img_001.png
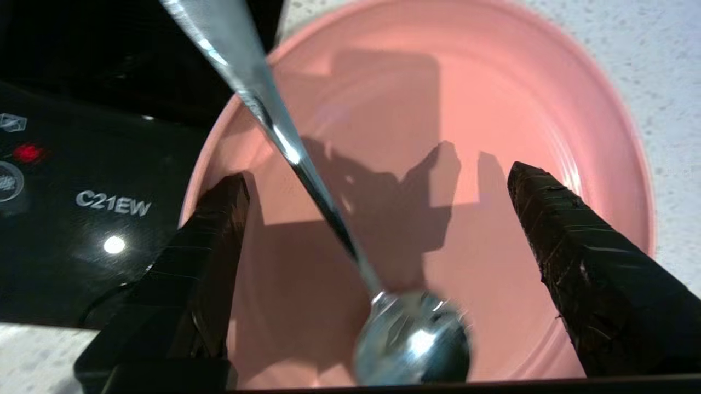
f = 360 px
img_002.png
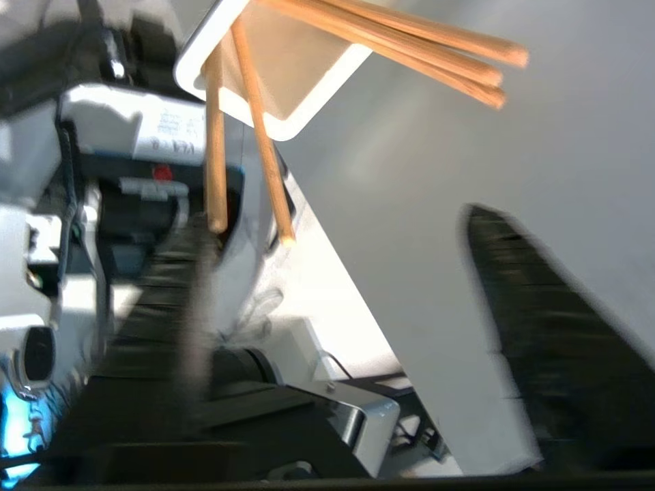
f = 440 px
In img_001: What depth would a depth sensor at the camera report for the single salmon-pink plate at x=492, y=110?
Approx. 15.8 cm
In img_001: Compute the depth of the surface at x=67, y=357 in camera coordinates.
Approx. 12.2 cm
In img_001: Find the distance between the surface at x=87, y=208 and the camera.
Approx. 11.6 cm
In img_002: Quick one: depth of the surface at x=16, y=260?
Approx. 65.4 cm
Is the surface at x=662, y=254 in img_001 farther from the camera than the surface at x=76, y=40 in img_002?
No
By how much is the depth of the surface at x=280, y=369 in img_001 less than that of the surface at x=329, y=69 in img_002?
8.2 cm
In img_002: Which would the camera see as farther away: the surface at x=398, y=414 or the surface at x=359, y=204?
The surface at x=398, y=414
